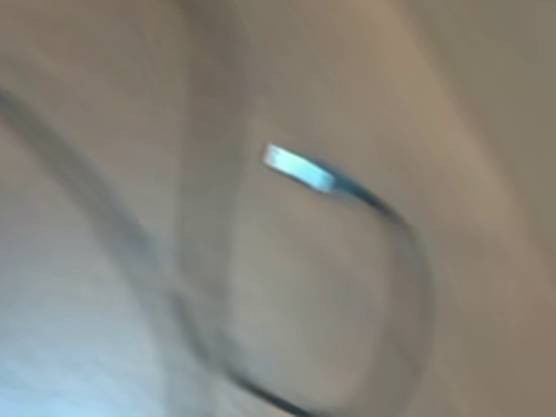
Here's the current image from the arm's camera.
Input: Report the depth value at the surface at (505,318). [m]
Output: Relative to the camera, the surface at (505,318) sits at a depth of 0.497 meters.
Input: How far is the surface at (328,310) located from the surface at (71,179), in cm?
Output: Measured point to point, the surface at (328,310) and the surface at (71,179) are 16.6 centimeters apart.
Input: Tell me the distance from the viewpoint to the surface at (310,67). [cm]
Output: Seen from the camera, the surface at (310,67) lies at a depth of 40.4 centimeters.
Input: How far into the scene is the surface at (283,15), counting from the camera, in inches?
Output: The z-distance from the camera to the surface at (283,15) is 15.5 inches.
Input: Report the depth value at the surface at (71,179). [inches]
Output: The z-distance from the camera to the surface at (71,179) is 12.1 inches.
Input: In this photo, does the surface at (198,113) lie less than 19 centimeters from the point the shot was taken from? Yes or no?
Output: no
